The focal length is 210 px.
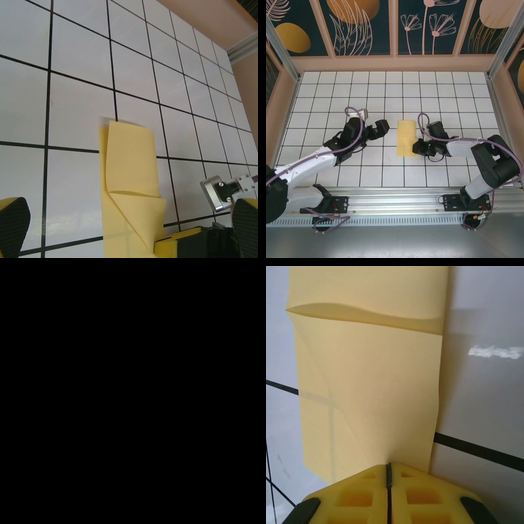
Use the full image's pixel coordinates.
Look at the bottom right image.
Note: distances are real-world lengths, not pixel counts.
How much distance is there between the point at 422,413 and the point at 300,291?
9.1 centimetres

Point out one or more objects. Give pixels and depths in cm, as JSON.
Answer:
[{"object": "paper", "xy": [369, 373], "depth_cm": 8.9}]

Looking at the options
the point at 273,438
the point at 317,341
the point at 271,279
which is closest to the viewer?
the point at 317,341

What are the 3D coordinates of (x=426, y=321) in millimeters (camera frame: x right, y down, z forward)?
(10, -24, 70)

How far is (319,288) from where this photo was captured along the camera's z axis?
3.91 inches

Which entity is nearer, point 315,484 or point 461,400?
point 461,400

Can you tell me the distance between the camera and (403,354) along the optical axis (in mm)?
77

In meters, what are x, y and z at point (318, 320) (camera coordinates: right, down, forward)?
(-0.038, -0.037, 0.105)

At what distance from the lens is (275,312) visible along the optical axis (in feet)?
0.439

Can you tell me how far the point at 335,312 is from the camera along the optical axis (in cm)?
9.6

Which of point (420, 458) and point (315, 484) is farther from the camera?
point (315, 484)

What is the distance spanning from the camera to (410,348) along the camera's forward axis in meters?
0.075

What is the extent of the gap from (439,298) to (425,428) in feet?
0.145

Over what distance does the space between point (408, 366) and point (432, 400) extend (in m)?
0.015

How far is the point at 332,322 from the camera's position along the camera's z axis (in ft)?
0.322

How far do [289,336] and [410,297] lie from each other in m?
0.091

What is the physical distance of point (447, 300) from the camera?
67mm

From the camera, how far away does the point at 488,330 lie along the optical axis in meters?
0.062
